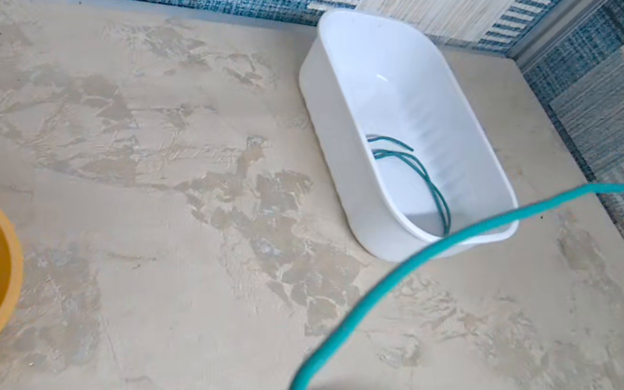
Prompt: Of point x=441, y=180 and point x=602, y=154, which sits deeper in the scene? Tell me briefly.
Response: That would be point x=602, y=154.

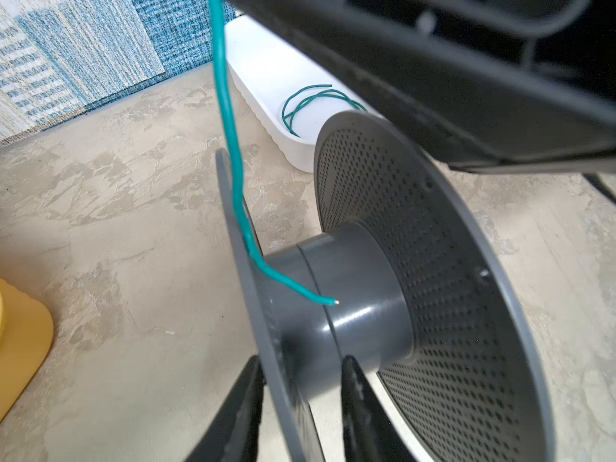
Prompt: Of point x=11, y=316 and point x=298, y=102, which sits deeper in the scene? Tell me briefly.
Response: That would be point x=298, y=102.

